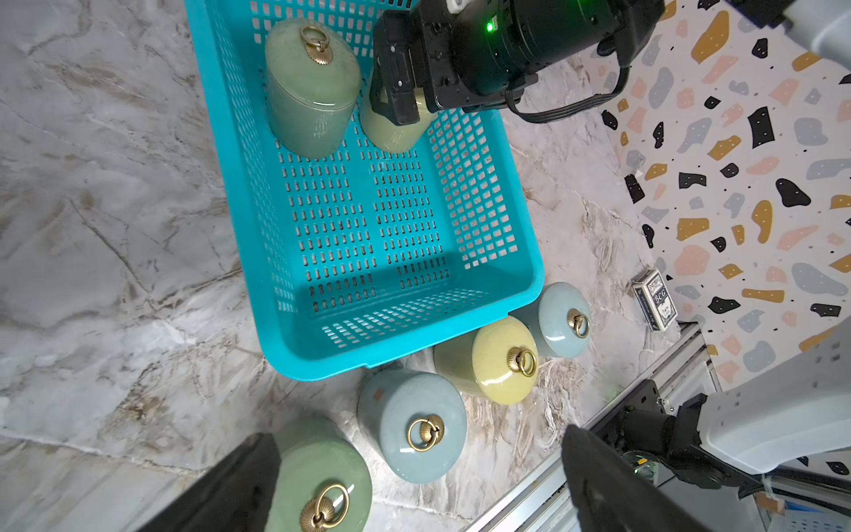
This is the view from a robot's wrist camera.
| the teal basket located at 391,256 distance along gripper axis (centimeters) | 26 |
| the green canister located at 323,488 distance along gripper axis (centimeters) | 6 |
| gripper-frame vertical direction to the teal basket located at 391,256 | down |
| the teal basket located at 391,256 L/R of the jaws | left |
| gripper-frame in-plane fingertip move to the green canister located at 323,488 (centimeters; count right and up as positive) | [-7, -12] |
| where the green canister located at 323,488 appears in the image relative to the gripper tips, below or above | below |
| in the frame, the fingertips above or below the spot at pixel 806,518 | above |
